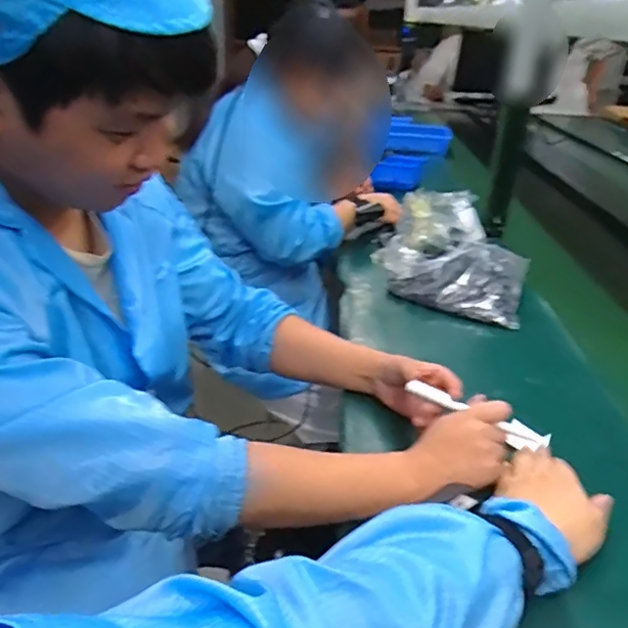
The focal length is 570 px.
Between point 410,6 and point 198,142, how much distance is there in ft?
5.328

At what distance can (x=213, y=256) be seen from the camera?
786mm

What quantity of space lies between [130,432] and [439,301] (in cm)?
59.3

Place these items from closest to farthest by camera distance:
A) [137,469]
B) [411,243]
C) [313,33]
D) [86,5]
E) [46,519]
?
[86,5] → [137,469] → [46,519] → [411,243] → [313,33]

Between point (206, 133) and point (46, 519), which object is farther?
point (206, 133)

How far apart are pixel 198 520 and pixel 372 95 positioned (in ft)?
3.347

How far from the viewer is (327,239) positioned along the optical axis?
44.56 inches

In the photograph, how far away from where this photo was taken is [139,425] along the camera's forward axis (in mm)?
491

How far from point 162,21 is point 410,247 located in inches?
25.50

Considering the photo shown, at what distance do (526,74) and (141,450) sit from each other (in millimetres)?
992

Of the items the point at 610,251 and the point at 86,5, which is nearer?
the point at 86,5

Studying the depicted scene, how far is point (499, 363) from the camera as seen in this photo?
2.732ft

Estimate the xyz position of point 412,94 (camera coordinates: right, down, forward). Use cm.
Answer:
(46.5, -103.3, 270.1)

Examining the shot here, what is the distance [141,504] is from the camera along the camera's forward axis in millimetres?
492

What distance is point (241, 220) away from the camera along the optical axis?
3.611ft

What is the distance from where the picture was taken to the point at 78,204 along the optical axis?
55.0 centimetres

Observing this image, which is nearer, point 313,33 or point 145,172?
point 145,172

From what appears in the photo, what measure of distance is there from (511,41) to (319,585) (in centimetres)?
101.7

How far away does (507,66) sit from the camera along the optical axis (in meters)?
1.058

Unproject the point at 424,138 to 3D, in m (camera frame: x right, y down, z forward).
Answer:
(0.345, -0.545, 1.782)

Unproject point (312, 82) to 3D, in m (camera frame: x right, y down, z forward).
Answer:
(-0.003, -0.465, 1.152)

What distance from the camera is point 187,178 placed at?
1079 mm

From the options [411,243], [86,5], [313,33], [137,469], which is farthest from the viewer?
[313,33]
